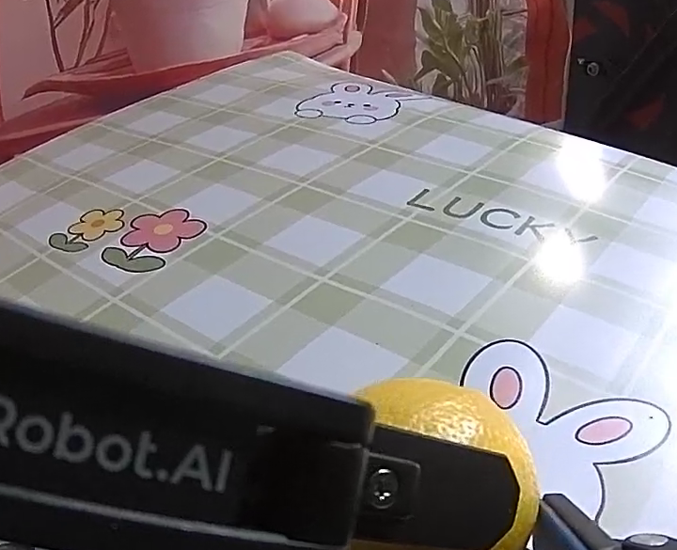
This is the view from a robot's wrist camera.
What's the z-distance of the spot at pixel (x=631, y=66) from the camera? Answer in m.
1.031 m.
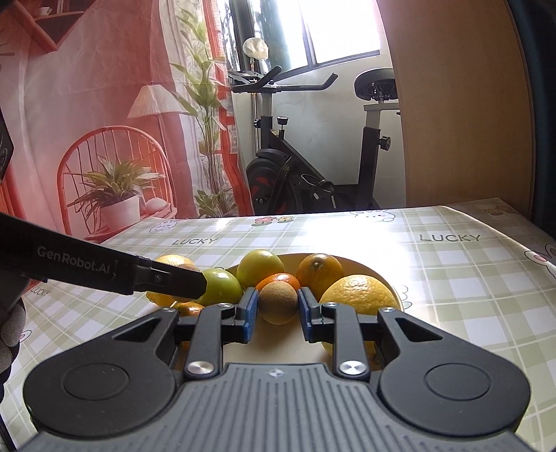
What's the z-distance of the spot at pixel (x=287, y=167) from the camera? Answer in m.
1.153 m.
